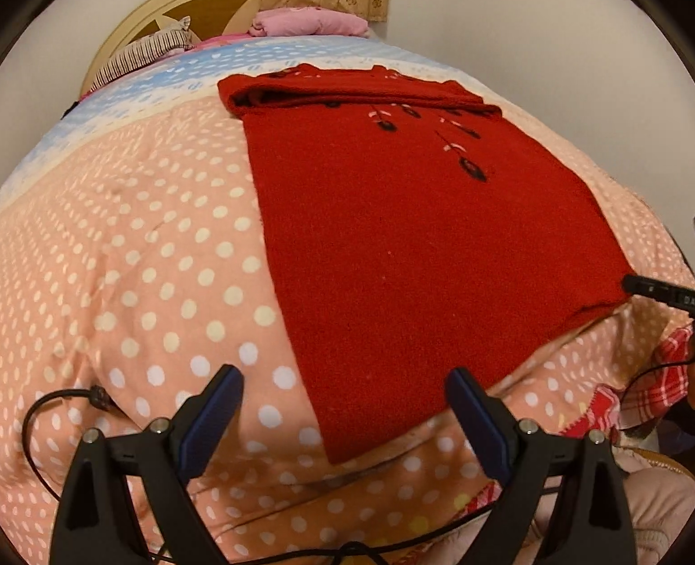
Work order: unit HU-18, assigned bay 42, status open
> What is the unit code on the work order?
The unit code on the work order is HU-18.
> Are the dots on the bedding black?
No, they are white.
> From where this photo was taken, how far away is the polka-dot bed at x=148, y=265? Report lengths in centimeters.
12.8
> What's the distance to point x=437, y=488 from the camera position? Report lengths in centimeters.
11.4
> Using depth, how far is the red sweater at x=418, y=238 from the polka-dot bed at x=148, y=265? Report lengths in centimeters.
15.7
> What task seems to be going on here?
Someone seems to be folding or laying out a garment with grippers.
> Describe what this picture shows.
A red knitted garment with a dark floral design lies on a bed with patterned covers, with a black gripper in the foreground and pillows at the far end.
